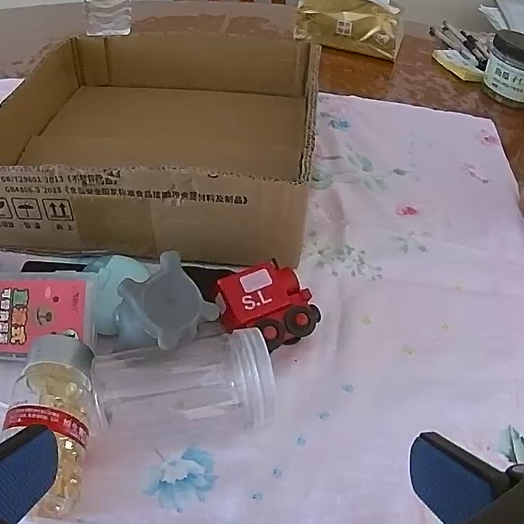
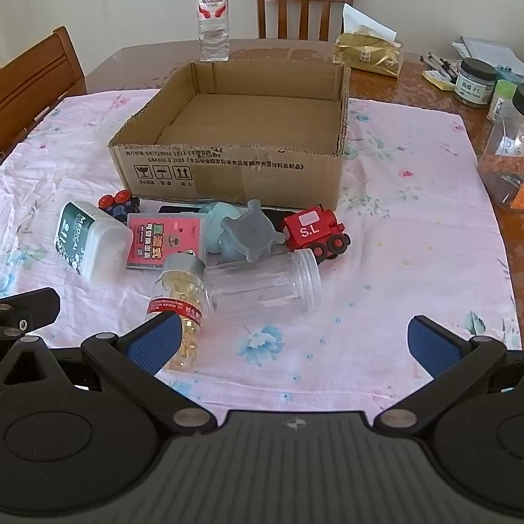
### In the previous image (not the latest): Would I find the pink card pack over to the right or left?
left

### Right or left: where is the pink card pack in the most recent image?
left

